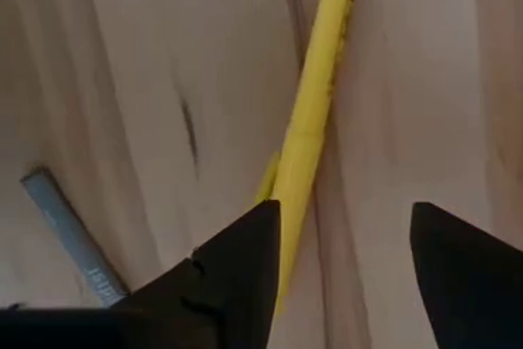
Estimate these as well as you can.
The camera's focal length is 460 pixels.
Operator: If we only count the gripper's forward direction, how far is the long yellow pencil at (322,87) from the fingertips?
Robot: About 3.1 centimeters.
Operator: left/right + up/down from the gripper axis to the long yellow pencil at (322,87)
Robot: 0.8 centimeters to the left, then 2.7 centimeters up.
